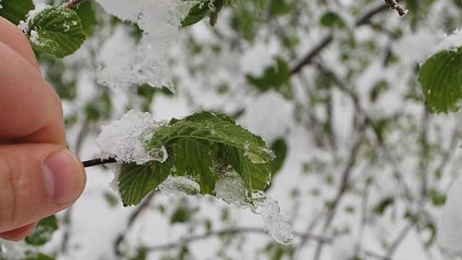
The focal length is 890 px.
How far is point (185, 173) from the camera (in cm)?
26.6
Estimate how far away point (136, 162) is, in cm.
25.7
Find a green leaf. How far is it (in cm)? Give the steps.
Pixel: (213, 135)
Endpoints: (156, 130), (271, 151)
Apparent size = sqrt((271 - 156)^2 + (151 - 130)^2) = 117 px
Real size ≈ 3.3 cm
Distance from the camera = focal length * real size / apparent size = 890 * 3.3 / 117 = 25.1 cm
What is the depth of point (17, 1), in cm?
28.9
